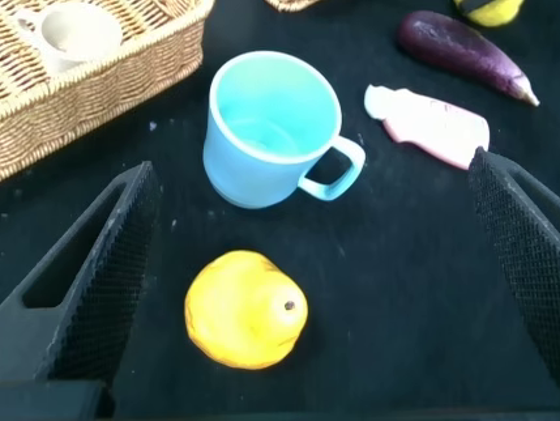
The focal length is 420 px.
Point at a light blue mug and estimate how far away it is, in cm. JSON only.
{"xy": [274, 105], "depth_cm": 30.4}
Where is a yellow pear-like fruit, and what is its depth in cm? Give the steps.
Position in the image: (244, 298)
Edge pixels: (202, 270), (286, 354)
Size in pixels = √((286 - 202)² + (354 - 270)²) = 119 px
True size ≈ 6.9 cm
Distance = focal length · true size / size in pixels = 420 · 6.9 / 119 = 24.4 cm
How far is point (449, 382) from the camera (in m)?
0.303
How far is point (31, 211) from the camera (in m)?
0.279
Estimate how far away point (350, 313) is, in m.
0.306
